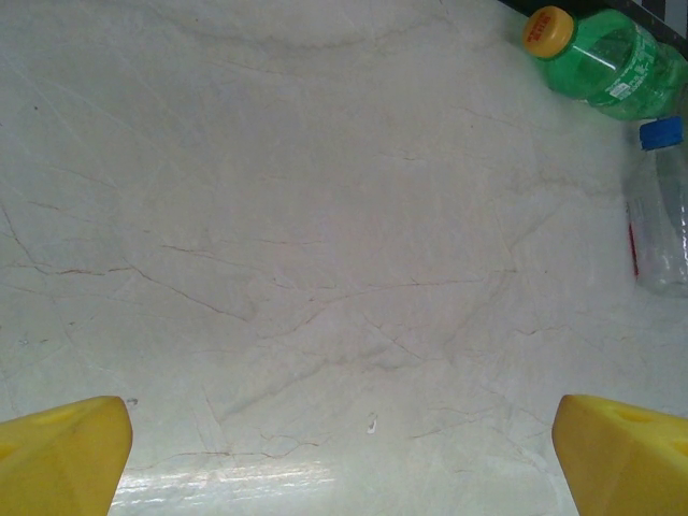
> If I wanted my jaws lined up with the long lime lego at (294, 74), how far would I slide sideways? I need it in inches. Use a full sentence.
No long lime lego in view, so I can't say.
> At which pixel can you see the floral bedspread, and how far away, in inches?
I can't spot any floral bedspread.
> you're the gripper. is the green bottle at (607, 62) less than 8 inches from your fingertips?
no
